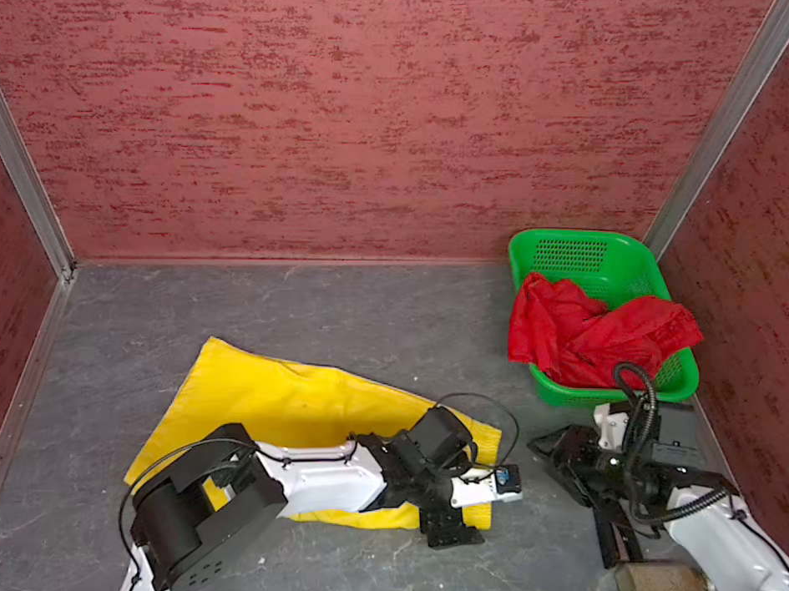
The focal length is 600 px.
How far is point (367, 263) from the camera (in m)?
1.263
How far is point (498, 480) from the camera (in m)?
0.764
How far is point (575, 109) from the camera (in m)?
1.001
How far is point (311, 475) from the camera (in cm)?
56.2
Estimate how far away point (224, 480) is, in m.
0.559
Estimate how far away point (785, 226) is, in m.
0.904
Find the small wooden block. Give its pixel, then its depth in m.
(637, 583), 0.800 m
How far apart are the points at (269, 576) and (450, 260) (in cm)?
72.6
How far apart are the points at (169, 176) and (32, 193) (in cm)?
25.2
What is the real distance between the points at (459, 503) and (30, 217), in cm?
92.2
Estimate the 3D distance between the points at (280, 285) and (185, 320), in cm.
19.7
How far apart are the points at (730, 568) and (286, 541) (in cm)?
55.5
